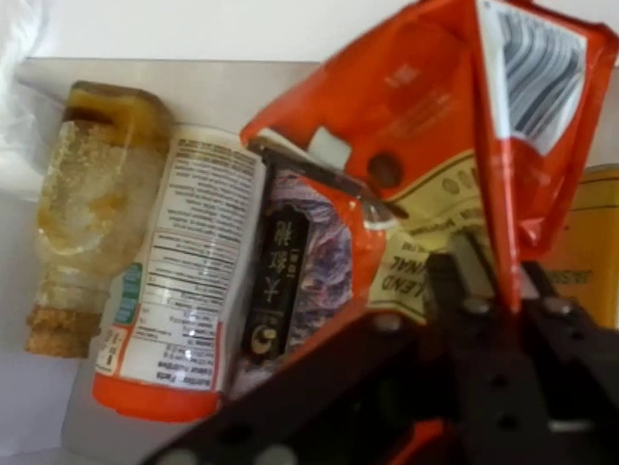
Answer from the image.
1. What's the range from the camera to the orange-lidded bottle?
30.4 cm
2. Is there a packet in view?
yes
